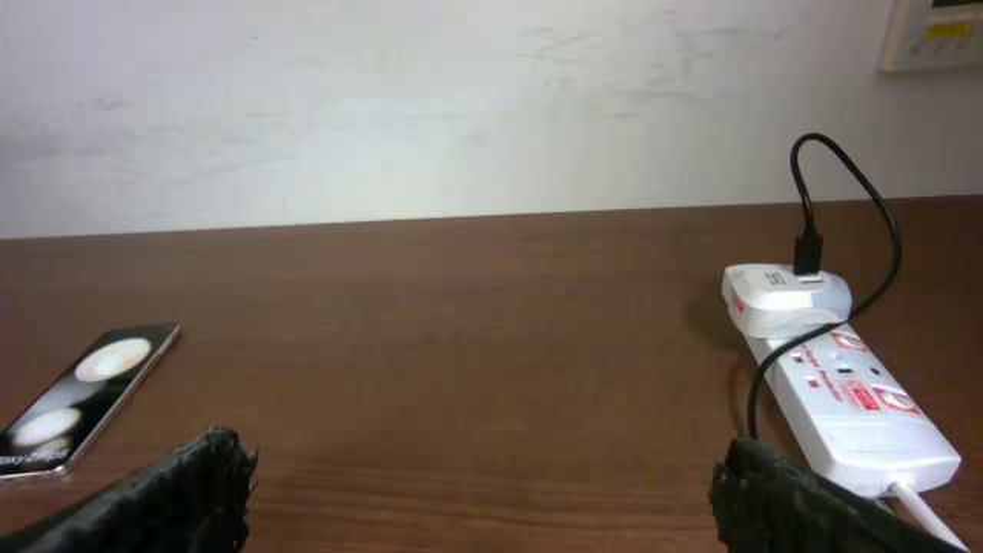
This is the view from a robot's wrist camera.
The gripper tips — how far from the phone?
Answer:
15.8 inches
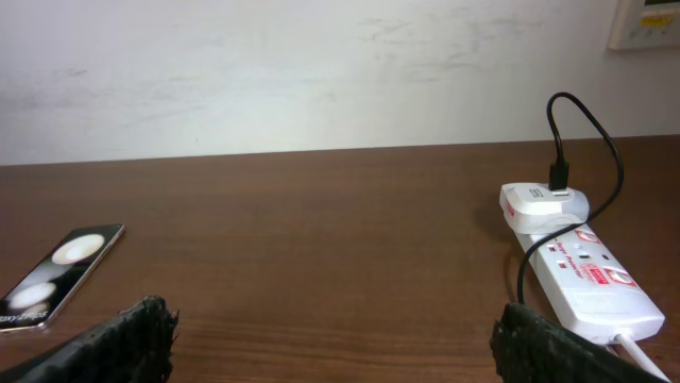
The gripper tips — how far from the phone?
Answer:
16.0 inches
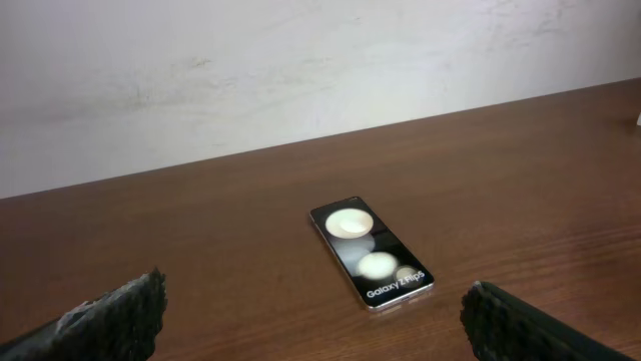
The gripper tips — how far from the phone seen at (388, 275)?
Answer:
9.3 inches
